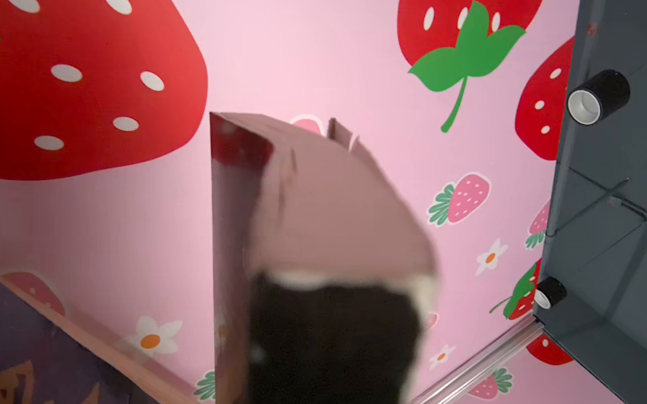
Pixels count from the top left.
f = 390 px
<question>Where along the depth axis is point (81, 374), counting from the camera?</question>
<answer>Maybe 148 mm.</answer>
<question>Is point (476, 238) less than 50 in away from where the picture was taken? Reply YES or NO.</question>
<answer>YES</answer>
